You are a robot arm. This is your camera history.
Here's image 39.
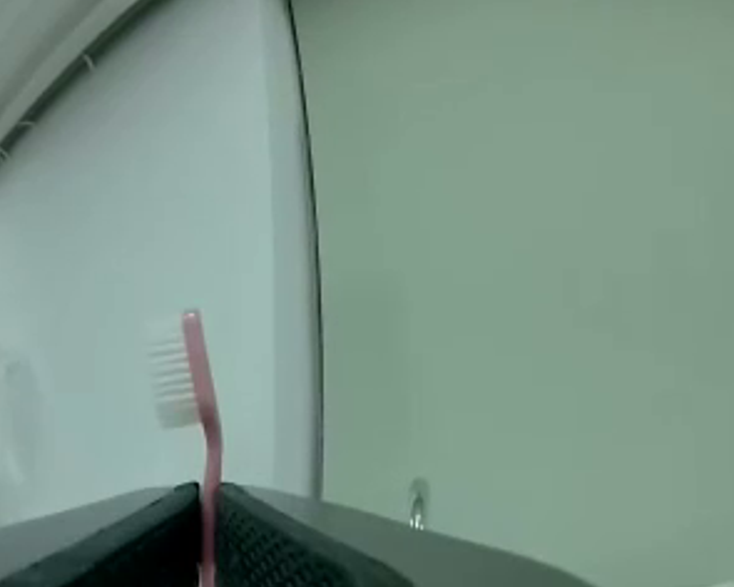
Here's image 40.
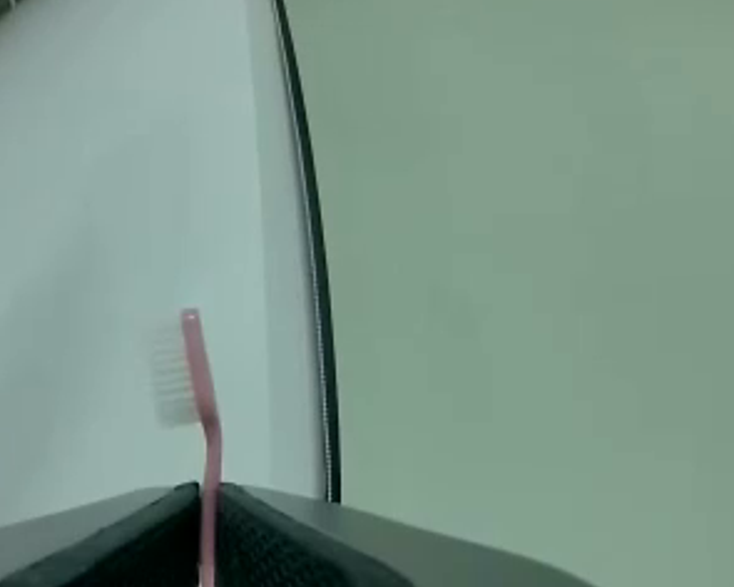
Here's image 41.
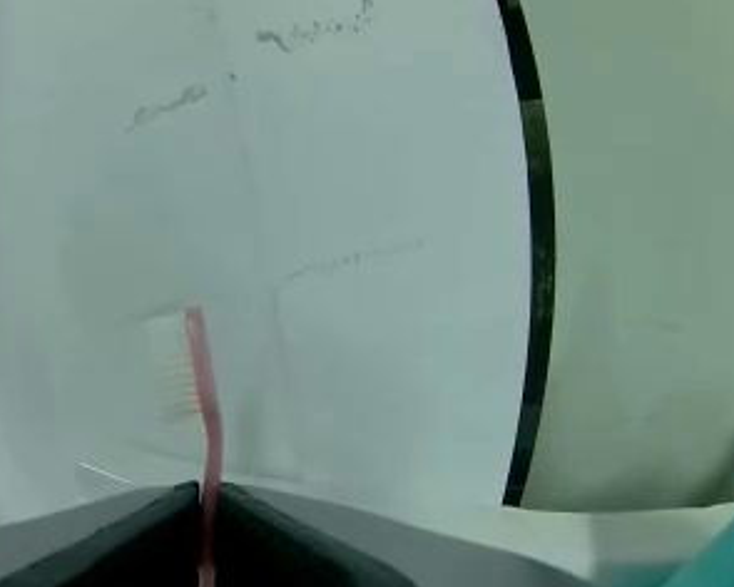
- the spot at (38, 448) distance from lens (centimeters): 28.8
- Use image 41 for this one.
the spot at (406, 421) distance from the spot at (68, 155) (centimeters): 22.1
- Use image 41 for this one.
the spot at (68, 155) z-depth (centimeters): 15.7
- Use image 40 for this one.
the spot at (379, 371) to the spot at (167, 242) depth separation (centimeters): 8.3
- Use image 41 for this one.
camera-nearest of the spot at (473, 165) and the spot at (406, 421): spot at (473, 165)
